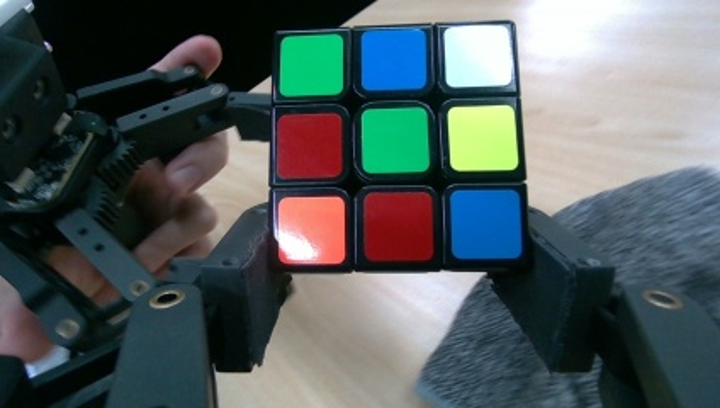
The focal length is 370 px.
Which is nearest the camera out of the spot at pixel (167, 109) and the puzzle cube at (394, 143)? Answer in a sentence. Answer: Of the spot at pixel (167, 109) and the puzzle cube at (394, 143), nearest the camera position is the puzzle cube at (394, 143).
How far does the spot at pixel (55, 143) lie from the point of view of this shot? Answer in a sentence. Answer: The spot at pixel (55, 143) is at a depth of 14.5 cm.
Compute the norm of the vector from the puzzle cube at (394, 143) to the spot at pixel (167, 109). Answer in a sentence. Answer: The puzzle cube at (394, 143) and the spot at pixel (167, 109) sit about 12.4 cm from each other.
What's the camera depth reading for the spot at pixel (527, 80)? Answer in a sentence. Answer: The spot at pixel (527, 80) is at a depth of 33.3 cm.
